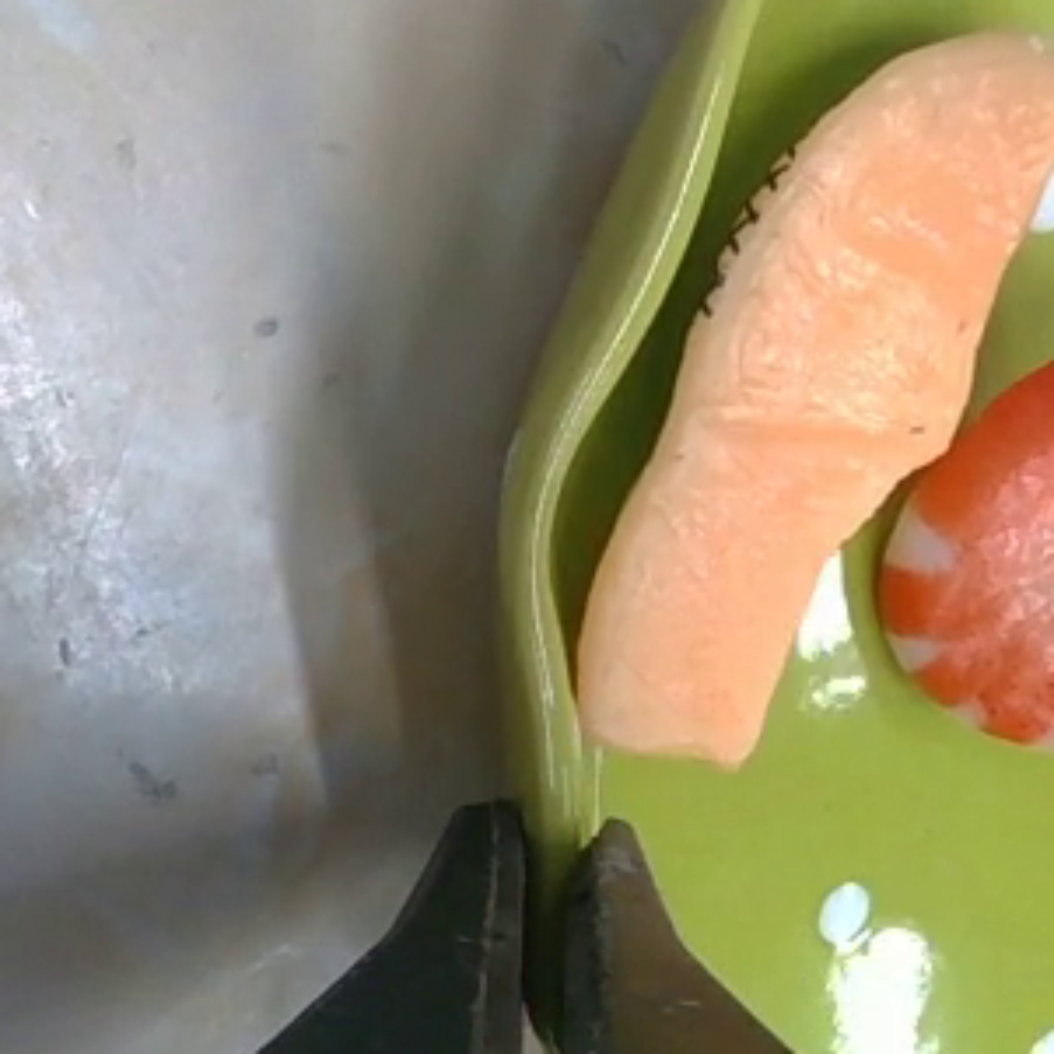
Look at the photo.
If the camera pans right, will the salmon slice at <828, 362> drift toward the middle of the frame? yes
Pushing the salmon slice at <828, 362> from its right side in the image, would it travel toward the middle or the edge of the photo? the middle
